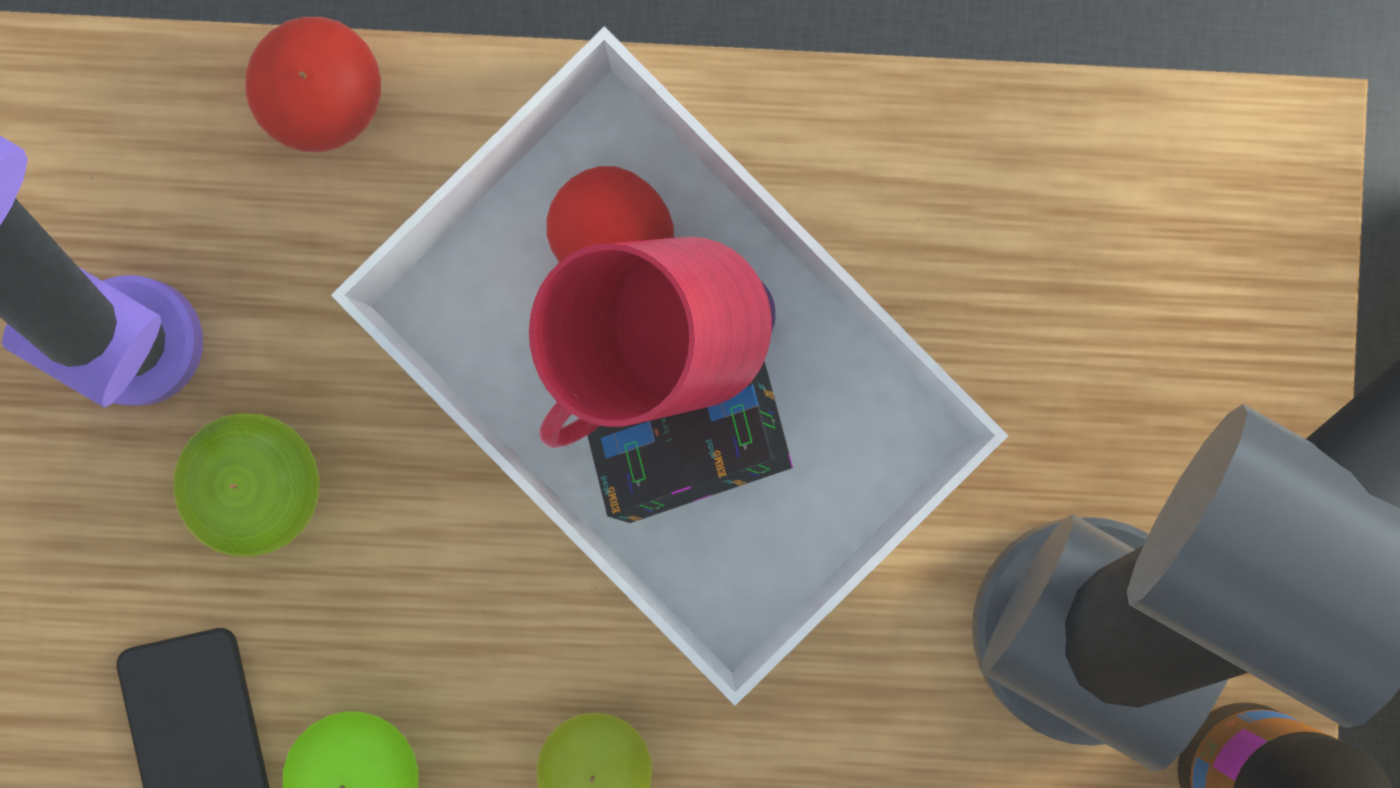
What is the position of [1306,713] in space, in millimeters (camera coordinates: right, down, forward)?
(343, 181, 1506)

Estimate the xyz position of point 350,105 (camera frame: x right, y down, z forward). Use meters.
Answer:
(-0.190, -0.157, 1.452)

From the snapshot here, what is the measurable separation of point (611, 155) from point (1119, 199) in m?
0.29

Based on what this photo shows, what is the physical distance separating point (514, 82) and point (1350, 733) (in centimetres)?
98.5

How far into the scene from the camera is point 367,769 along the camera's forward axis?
143.9cm

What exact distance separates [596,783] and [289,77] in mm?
417

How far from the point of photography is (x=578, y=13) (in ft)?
7.01

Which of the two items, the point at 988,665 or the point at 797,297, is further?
the point at 797,297

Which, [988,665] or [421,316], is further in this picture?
[421,316]

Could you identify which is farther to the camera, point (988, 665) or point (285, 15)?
point (285, 15)

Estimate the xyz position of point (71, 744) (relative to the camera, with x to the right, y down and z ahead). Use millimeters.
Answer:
(-355, 198, 1505)

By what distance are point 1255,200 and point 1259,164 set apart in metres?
0.02

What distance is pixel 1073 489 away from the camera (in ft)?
4.95

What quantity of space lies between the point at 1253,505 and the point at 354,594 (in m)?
0.61

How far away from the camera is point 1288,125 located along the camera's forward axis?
1511mm

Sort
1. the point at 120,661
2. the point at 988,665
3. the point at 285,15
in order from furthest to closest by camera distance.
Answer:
the point at 285,15
the point at 120,661
the point at 988,665

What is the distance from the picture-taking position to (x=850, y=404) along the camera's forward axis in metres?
1.50

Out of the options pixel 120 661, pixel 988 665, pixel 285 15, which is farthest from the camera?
pixel 285 15

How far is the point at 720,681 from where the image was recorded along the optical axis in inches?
54.56

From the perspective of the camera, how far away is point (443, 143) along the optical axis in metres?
1.51

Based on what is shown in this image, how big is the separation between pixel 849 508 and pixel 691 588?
100mm

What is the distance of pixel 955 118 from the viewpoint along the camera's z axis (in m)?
1.51

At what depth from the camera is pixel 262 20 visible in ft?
7.01
